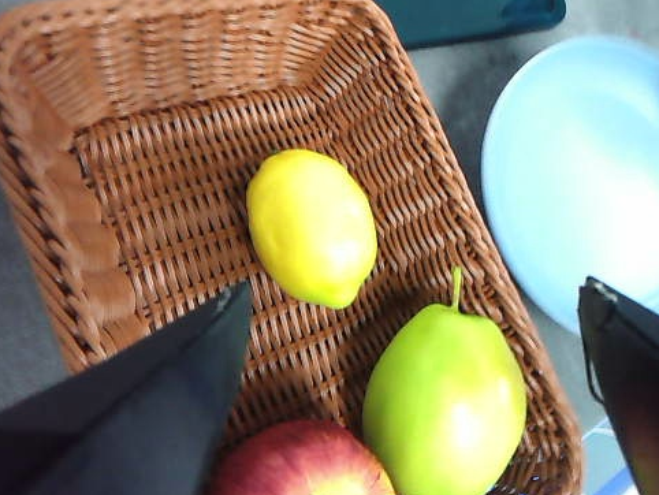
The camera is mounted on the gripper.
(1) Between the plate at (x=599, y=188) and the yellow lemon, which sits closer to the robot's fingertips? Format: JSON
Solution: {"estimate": "yellow lemon"}
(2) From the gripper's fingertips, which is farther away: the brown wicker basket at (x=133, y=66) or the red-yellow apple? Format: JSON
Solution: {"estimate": "brown wicker basket"}
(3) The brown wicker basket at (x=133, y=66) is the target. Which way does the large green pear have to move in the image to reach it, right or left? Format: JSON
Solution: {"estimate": "left"}
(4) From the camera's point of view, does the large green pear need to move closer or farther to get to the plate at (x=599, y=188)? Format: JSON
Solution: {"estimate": "farther"}
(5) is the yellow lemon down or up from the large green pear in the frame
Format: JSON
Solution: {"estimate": "up"}
